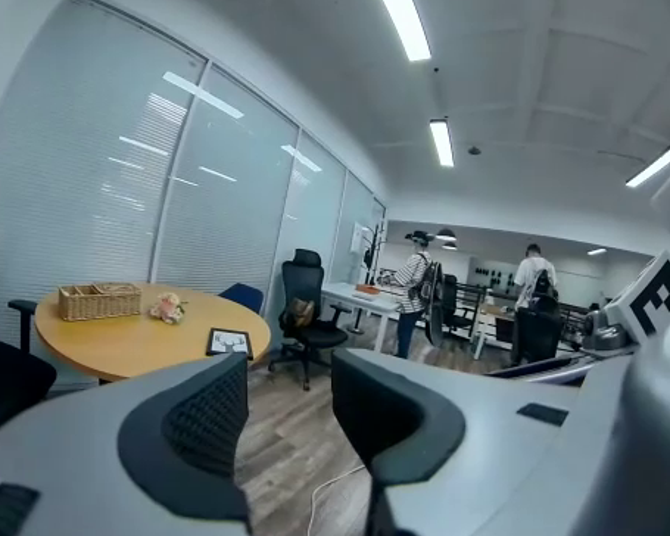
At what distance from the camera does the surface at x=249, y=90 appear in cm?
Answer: 135
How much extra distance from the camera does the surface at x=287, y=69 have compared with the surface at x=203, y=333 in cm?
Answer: 91
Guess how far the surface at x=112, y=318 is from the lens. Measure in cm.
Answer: 54
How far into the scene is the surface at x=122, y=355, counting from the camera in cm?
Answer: 41
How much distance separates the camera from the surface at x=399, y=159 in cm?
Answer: 425
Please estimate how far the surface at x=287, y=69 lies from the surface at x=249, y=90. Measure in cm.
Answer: 62
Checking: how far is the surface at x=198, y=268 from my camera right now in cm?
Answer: 135
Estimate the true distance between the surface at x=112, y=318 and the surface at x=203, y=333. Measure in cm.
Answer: 34
